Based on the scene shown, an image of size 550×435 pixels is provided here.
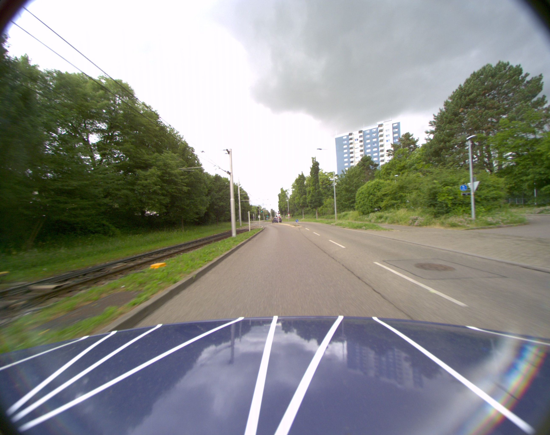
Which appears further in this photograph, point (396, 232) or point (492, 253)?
point (396, 232)

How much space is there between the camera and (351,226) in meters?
19.2

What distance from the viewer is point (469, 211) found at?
1395 centimetres

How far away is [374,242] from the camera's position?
10.6m

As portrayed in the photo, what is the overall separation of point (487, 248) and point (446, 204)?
28.3 feet

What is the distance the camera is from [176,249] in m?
12.9

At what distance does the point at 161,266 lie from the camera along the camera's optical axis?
287 inches

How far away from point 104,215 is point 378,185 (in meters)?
32.4

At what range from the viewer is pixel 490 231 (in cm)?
1144

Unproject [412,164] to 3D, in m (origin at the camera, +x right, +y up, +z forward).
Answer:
(28.17, 11.38, 39.91)

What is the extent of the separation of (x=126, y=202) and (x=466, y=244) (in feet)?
93.8

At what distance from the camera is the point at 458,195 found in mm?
14140

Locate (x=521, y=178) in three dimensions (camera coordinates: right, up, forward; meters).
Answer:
(25.10, 4.16, 19.73)

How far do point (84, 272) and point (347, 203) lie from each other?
39.1 m

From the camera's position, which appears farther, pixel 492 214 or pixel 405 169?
pixel 405 169

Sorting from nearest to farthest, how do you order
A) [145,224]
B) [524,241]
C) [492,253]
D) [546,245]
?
[492,253], [546,245], [524,241], [145,224]

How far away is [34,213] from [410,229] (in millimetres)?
27794

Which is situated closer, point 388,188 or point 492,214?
point 492,214

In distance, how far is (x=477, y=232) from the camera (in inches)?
458

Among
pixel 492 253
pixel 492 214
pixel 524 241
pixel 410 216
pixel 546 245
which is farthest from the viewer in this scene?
pixel 410 216

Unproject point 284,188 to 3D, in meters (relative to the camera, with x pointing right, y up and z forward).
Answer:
(2.80, 9.72, 60.95)

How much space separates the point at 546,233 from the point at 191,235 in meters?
26.3

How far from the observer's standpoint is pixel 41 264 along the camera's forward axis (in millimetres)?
8345
